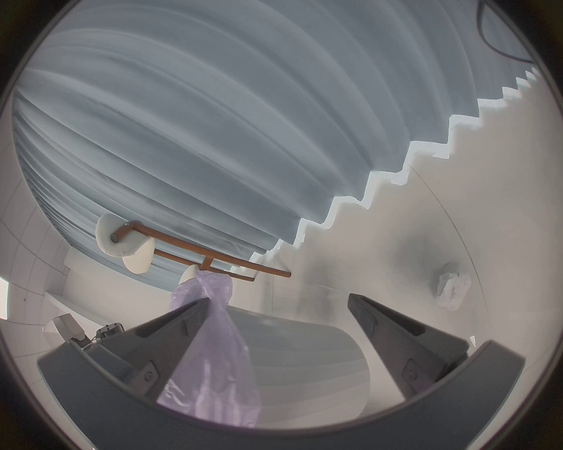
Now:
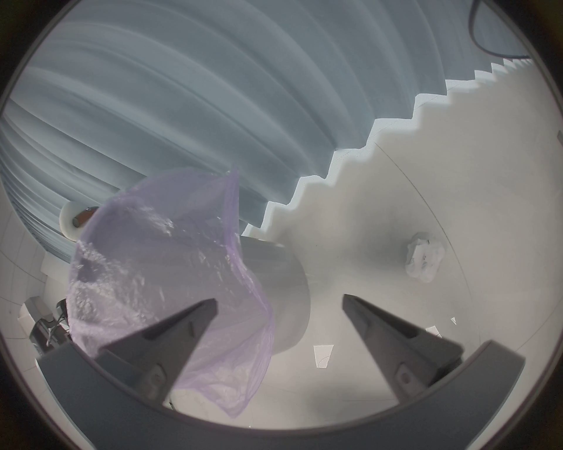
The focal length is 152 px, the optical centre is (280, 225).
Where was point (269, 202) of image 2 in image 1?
[302, 219]
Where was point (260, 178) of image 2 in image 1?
[297, 198]
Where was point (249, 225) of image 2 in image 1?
[280, 240]
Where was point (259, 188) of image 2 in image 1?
[295, 207]
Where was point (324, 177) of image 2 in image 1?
[359, 199]
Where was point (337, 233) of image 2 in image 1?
[371, 257]
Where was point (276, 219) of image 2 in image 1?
[310, 237]
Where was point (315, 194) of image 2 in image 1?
[350, 216]
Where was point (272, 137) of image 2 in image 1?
[311, 160]
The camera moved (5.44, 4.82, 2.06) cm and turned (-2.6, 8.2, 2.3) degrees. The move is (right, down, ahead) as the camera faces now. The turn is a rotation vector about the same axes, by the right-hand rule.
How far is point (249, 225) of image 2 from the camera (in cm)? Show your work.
Match in image 1: (280, 240)
Lens distortion: small
Corrected for the turn = (280, 240) rotated by (2.6, -8.2, -2.3) degrees = (259, 234)
Disparity in x = 259 - 249 = 10 px
Pixels from centre = 259 - 280 = -21 px
Depth = (focal length * move right - pixels from centre * move ahead) / disparity = (152 * 5.44 - (-21) * 2.06) / 10 = (826.88 - (-43.26)) / 10 = 870.14 / 10 = 87.0 cm
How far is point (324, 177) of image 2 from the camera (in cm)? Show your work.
Match in image 1: (359, 199)
Lens distortion: too large to triangulate
Depth by eye: about 56.5 cm
